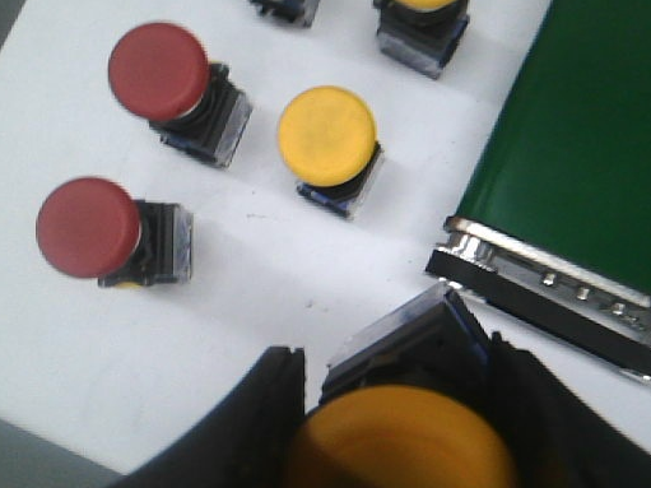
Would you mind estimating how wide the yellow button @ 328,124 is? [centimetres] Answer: Approximately 3.8 centimetres.
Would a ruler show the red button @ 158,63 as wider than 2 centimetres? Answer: yes
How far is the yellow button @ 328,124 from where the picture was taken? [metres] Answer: Approximately 0.240 metres.
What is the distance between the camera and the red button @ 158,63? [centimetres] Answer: It's roughly 24.4 centimetres from the lens.
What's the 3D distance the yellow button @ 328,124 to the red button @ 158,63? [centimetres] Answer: 7.0 centimetres or so.
